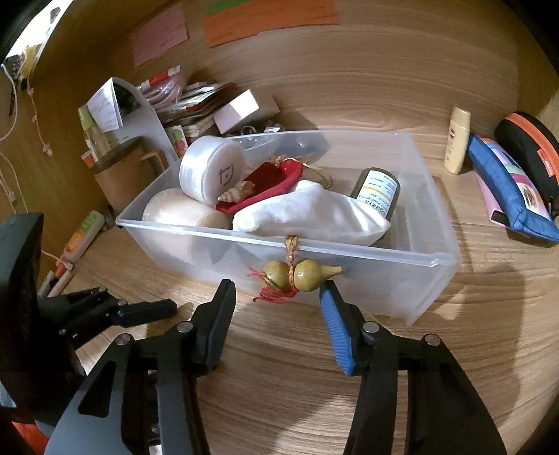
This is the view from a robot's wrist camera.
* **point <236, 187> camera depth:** 18.7 centimeters
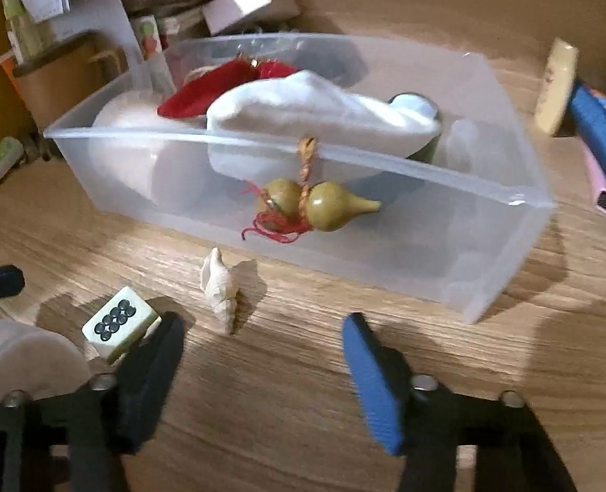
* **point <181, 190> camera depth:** 14.8 centimeters
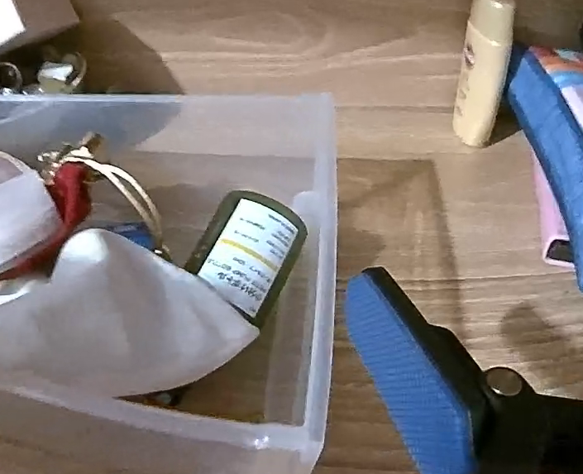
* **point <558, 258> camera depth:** 26.0 centimeters
